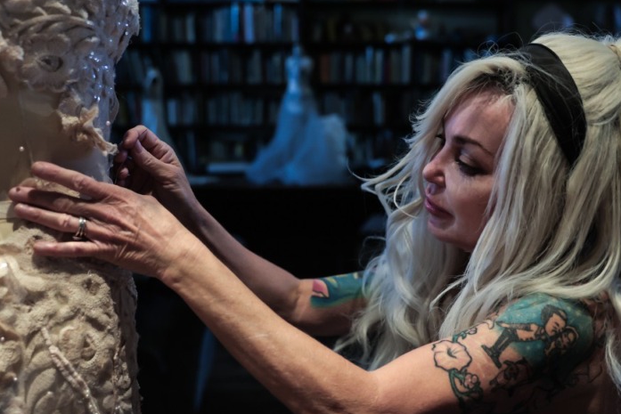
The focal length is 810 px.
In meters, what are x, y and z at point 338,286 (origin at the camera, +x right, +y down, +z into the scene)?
(0.05, 0.16, 1.59)

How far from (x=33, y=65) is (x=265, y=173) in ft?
10.3

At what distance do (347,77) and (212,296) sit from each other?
459 cm

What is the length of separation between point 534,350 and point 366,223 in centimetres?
213

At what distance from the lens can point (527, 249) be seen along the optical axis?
3.97 feet

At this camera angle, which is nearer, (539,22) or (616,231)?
(616,231)

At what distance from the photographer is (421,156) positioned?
1.42 meters

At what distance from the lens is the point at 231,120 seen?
17.6ft

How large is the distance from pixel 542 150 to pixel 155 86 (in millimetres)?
2760

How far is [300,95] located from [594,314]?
3.26 m

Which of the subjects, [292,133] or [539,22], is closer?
[292,133]

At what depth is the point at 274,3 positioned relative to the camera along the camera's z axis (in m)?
5.29

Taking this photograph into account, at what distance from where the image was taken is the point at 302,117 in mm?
4265

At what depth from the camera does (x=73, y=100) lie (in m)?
0.98

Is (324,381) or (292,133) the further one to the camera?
(292,133)

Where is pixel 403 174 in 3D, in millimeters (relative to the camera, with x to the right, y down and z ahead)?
(168, -60, 1462)

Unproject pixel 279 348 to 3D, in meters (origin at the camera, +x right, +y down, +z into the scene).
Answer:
(-0.04, 0.18, 1.05)

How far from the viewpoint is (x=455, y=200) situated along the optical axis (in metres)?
1.27

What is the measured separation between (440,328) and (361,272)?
0.34 m

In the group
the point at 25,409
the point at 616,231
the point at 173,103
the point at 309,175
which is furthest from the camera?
the point at 173,103

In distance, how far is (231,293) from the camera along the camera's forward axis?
1045mm

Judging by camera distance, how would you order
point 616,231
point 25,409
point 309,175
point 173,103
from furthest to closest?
point 173,103 > point 309,175 > point 616,231 > point 25,409

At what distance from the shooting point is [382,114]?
5473 millimetres
